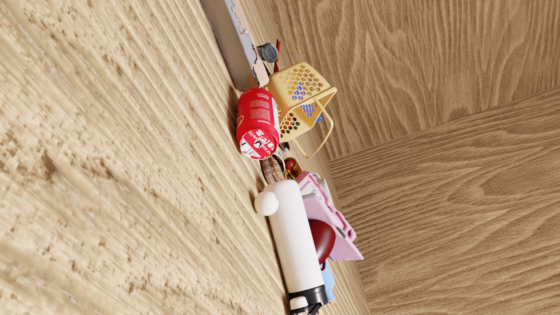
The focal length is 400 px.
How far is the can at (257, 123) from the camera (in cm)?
71.2
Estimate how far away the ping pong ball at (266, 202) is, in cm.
65.2
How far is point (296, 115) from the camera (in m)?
0.807
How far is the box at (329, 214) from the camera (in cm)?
91.1
